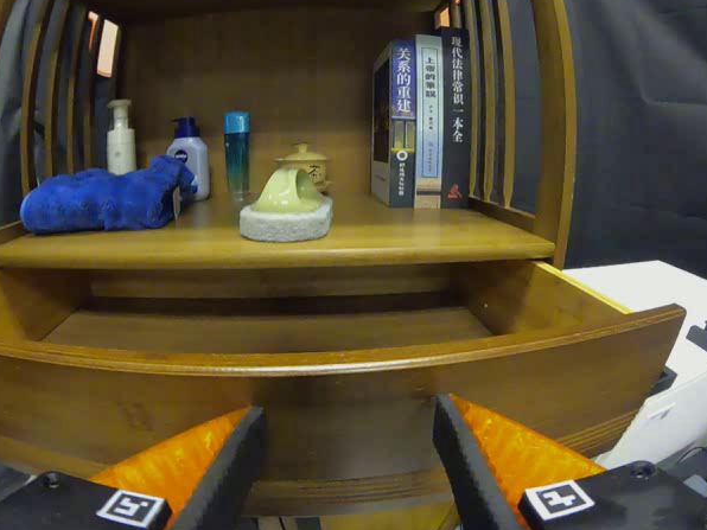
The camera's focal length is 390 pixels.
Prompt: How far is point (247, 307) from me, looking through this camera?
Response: The camera is 44.9 centimeters from point (247, 307).

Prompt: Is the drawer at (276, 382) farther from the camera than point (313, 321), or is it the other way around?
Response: Point (313, 321) is the more distant one.

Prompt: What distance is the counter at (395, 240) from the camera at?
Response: That's 31.9 centimeters.

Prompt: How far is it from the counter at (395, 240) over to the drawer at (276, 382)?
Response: Somewhere around 20.6 centimeters.

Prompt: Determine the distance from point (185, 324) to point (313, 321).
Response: It's about 14.5 centimeters.

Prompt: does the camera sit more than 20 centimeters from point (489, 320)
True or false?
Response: True.

